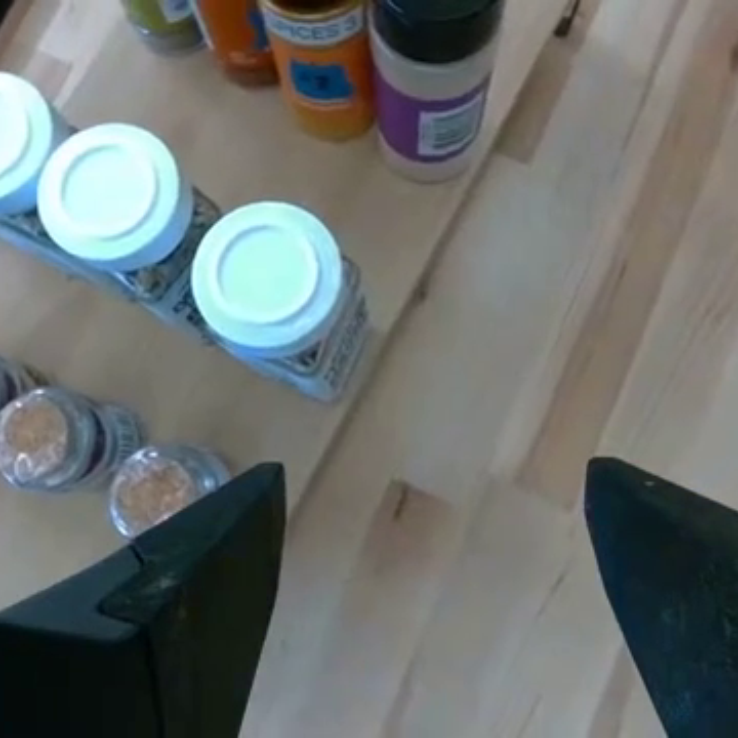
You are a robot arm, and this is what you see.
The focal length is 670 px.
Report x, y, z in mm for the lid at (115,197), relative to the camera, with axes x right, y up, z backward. (-78, 54, -203)
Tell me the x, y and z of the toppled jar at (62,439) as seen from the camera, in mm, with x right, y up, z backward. (-112, -24, -241)
